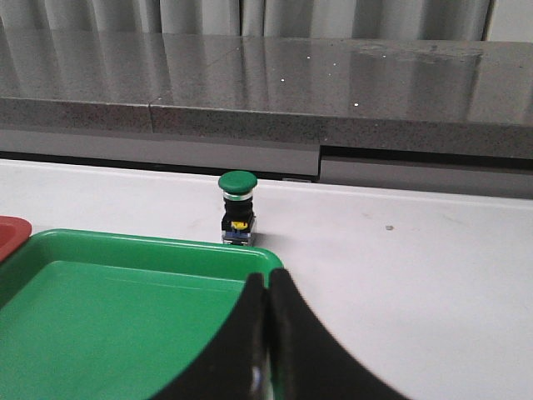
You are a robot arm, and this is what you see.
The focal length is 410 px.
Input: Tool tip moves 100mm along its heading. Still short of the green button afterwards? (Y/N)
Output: Y
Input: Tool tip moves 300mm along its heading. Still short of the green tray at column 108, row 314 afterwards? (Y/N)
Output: N
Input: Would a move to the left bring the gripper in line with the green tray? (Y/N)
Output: Y
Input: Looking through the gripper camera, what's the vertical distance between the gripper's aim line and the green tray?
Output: down 148mm
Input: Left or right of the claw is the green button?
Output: left
